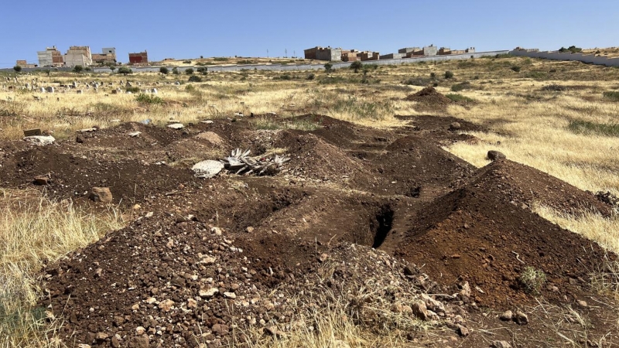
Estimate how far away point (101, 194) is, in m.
5.402
